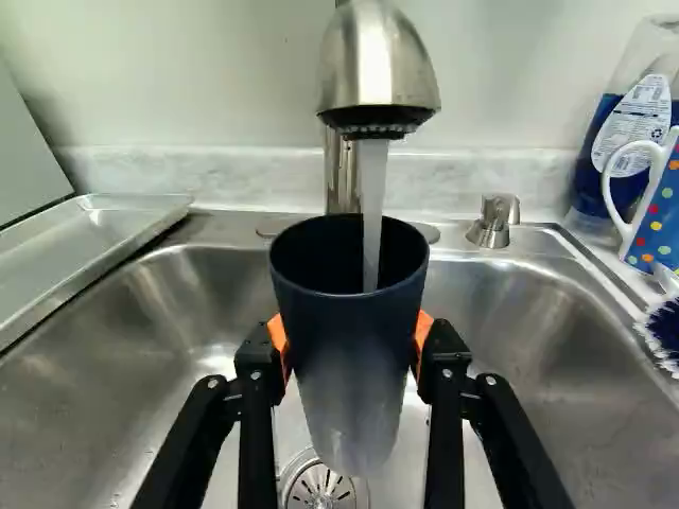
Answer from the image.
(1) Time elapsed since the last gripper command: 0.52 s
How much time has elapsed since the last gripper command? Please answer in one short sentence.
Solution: The time elapsed since the last gripper command is 0.52 s.
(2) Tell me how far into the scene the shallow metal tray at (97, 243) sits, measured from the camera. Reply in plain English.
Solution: 34.7 centimeters, roughly.
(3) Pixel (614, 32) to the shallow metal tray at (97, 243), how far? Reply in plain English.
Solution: About 71.2 centimeters.
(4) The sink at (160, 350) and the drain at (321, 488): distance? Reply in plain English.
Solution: About 27.8 centimeters, straight-line.
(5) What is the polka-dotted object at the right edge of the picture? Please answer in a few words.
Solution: A blue mug with a white handle.
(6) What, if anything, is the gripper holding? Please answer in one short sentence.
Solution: The gripper is holding a dark cup.
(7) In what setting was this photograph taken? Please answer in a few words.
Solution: At a stainless steel sink.
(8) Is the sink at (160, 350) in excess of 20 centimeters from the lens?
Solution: Yes.
